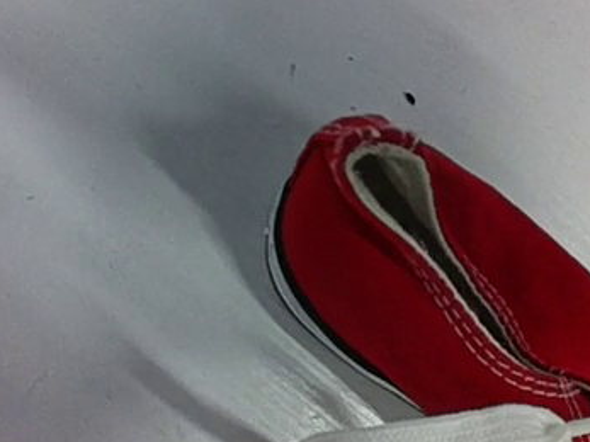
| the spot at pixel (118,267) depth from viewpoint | 17.0 centimeters |
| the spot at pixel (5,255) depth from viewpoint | 16.4 centimeters |
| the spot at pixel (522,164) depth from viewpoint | 20.1 centimeters |
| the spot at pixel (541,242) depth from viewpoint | 15.1 centimeters |
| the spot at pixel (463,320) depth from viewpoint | 11.9 centimeters |
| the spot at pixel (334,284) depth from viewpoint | 13.8 centimeters |
